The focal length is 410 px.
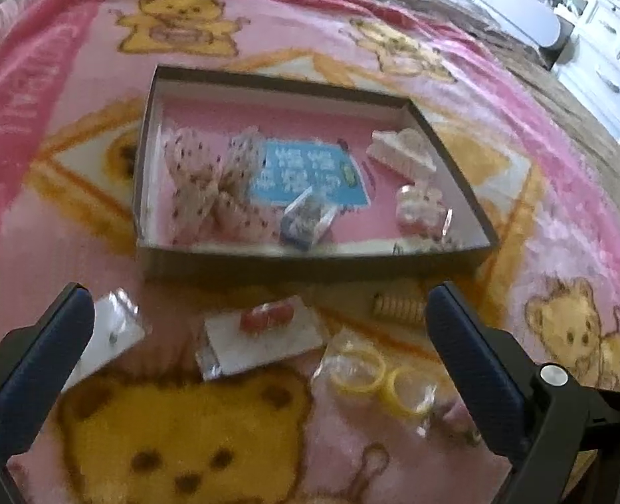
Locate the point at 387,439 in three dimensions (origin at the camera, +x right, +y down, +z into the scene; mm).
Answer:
(52, 122, 242)

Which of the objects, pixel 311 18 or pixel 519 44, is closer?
pixel 311 18

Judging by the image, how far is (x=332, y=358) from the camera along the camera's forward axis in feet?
0.853

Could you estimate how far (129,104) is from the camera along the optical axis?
0.363m

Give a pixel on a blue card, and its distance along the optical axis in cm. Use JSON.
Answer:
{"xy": [305, 172], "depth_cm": 36.9}

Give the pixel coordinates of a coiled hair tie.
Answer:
(398, 306)

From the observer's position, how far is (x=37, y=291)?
228 mm

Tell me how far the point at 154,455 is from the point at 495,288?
0.317m

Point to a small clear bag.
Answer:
(115, 332)

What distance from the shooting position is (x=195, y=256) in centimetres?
24.6

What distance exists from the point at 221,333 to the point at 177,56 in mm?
359

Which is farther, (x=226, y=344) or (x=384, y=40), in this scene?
(x=384, y=40)

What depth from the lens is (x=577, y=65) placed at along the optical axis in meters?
1.378

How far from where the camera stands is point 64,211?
0.272 m

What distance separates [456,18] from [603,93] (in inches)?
36.65

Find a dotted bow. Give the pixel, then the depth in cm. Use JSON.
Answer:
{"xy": [212, 179], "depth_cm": 30.0}

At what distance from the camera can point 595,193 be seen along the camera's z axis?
21.98 inches

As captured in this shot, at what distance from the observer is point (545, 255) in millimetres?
416

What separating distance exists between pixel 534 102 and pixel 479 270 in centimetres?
53.7

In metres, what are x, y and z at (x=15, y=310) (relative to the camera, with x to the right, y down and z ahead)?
(-0.186, 0.047, 0.215)

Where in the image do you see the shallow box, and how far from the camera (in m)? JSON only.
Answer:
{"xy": [311, 262], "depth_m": 0.277}

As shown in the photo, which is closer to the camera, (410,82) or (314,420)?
(314,420)
